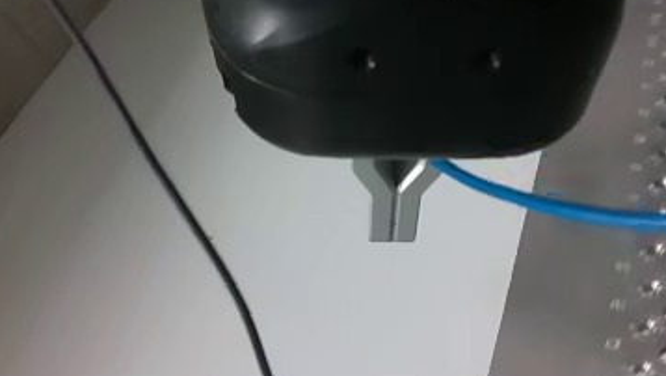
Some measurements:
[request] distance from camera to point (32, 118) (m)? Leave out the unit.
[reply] 2.022
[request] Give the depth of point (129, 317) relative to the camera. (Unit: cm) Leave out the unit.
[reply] 123.3
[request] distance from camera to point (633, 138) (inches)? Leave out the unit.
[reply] 12.0
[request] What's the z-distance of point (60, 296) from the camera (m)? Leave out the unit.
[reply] 1.376
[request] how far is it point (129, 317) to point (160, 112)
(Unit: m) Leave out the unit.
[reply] 0.702
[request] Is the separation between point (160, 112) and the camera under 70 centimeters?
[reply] No
